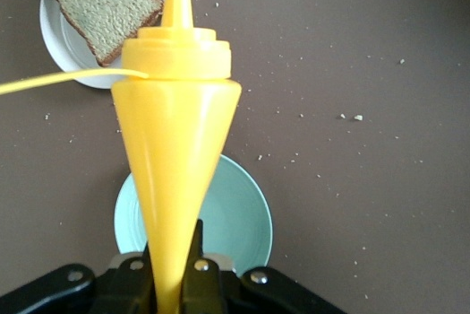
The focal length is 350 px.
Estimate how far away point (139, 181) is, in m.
0.114
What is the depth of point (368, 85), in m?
0.394
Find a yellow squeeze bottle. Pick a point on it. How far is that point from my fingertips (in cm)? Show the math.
Where the fingertips would meet: at (180, 240), depth ≈ 16.4 cm
Yellow squeeze bottle: at (175, 112), depth ≈ 10.6 cm
Forward = object depth - fingertip depth = 10.6 - 16.4 = -5.8 cm
Right of the fingertips ≈ 0.3 cm
Down from the fingertips ≈ -6.0 cm
Total distance = √(forward² + right² + down²) = √((-5.8)² + 0.3² + (-6.0)²) = 8.4 cm
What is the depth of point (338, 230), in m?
0.405
